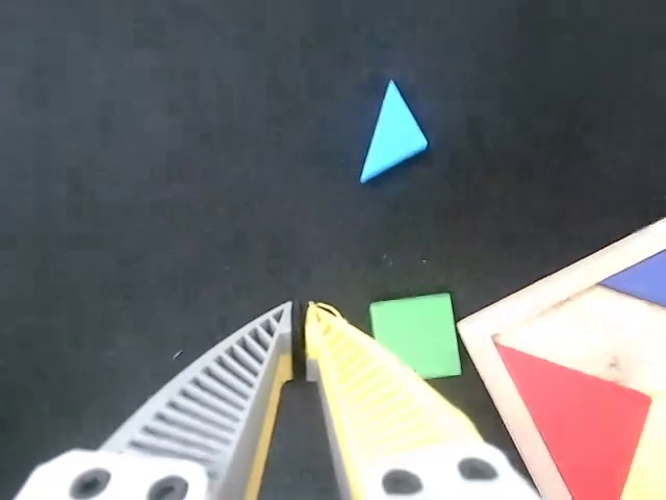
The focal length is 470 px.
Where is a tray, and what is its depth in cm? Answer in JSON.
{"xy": [489, 318], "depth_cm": 20.9}
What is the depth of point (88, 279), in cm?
22.2
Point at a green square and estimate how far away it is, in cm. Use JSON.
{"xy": [416, 333], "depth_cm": 20.8}
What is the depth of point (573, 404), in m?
0.203
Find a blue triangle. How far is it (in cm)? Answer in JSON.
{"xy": [394, 133], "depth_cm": 21.8}
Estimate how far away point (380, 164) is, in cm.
21.8
